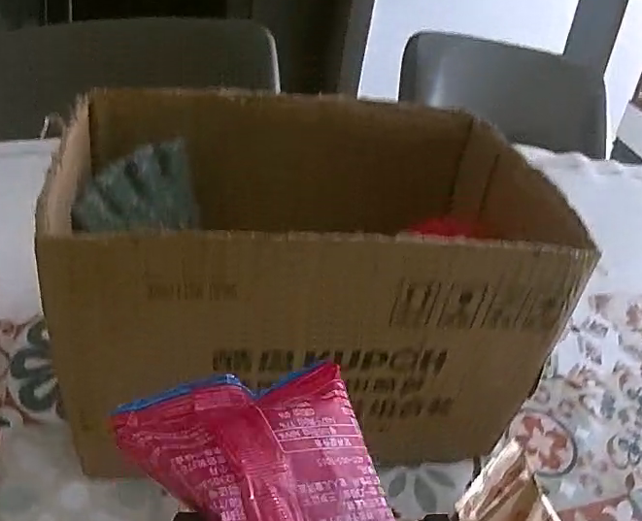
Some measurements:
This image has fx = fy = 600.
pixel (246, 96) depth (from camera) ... 32.4 cm
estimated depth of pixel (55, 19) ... 130.2 cm
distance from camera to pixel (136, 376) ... 23.7 cm
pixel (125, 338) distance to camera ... 22.4 cm
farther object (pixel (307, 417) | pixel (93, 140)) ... pixel (93, 140)
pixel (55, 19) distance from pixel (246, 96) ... 126.6 cm
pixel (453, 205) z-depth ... 38.5 cm
